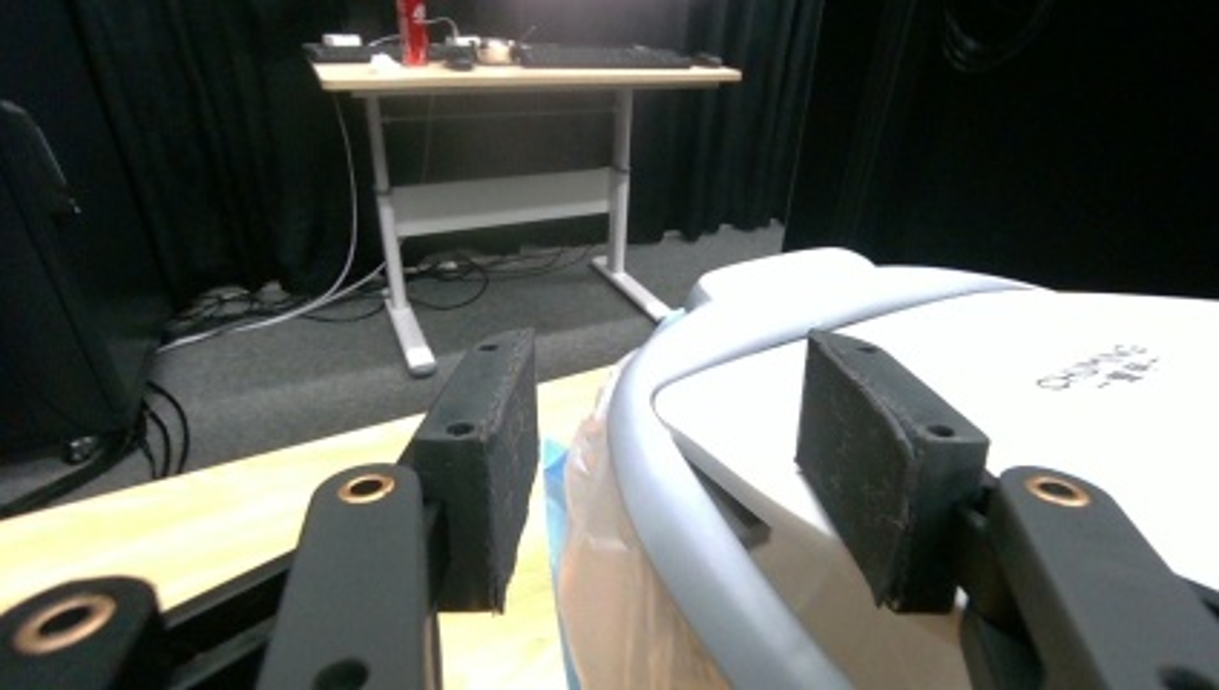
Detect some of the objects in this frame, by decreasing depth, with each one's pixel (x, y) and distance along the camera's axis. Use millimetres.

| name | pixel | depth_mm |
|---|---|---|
| black curtain | [702, 162] | 2371 |
| black curtain | [231, 145] | 1704 |
| black keyboard | [547, 56] | 1565 |
| white standing desk | [363, 81] | 1225 |
| black curtain | [1047, 142] | 1195 |
| black cabinet | [84, 303] | 1192 |

